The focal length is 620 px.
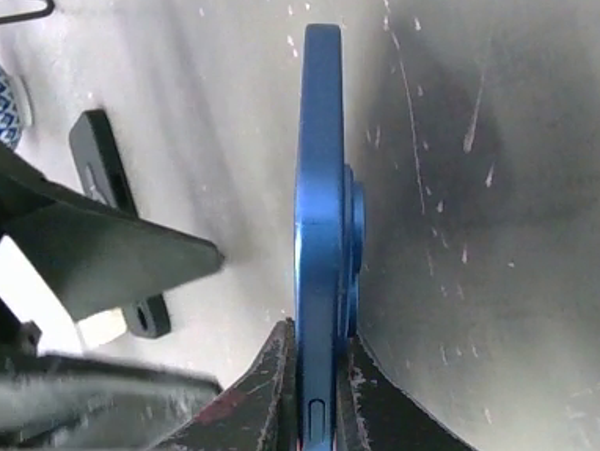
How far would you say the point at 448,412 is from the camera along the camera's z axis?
172 mm

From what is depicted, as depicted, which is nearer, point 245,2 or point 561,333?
point 561,333

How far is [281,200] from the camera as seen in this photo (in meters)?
0.224

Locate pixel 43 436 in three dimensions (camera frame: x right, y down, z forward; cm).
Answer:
(-7.9, 6.5, 19.2)

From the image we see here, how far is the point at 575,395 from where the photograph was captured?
0.131 m

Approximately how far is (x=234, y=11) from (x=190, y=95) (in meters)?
0.060

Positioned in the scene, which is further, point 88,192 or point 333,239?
point 88,192

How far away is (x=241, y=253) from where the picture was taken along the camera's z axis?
268 millimetres

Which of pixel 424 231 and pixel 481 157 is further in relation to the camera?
pixel 424 231

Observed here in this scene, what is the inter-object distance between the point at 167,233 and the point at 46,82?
11.86 inches

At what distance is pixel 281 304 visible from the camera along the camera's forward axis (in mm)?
247

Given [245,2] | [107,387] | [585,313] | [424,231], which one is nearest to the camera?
[585,313]

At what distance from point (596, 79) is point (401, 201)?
0.066 meters

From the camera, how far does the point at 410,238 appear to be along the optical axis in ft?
0.547

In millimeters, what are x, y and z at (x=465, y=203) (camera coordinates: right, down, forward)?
(40, -5, 146)

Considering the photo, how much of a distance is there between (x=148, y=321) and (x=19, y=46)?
317 millimetres

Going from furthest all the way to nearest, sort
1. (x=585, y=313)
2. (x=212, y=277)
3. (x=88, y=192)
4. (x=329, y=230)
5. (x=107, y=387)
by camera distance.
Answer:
(x=88, y=192) → (x=212, y=277) → (x=107, y=387) → (x=585, y=313) → (x=329, y=230)

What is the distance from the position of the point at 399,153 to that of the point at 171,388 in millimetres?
103

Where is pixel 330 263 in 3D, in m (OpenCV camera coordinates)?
(0.005, 0.006, 0.098)

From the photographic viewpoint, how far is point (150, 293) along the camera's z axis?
0.290 meters

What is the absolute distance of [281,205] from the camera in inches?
8.88

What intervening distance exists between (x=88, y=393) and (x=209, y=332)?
14.6 centimetres

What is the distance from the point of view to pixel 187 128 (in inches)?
11.12
